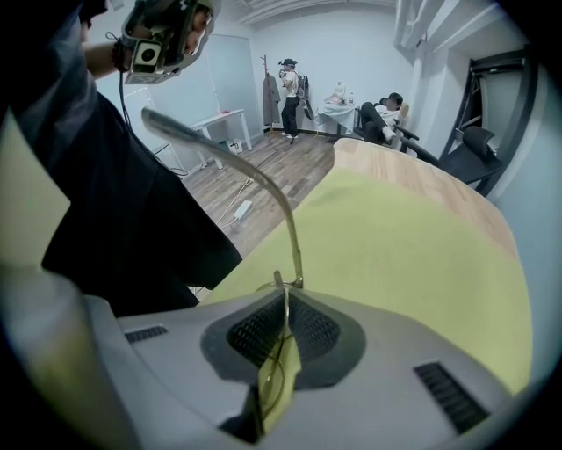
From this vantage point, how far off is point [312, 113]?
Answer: 7 ft
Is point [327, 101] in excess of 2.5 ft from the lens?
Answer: yes
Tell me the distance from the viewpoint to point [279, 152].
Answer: 7 ft
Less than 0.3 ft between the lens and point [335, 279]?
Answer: no
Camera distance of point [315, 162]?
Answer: 6 ft
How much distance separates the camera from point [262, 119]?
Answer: 8 ft
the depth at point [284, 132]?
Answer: 8 ft
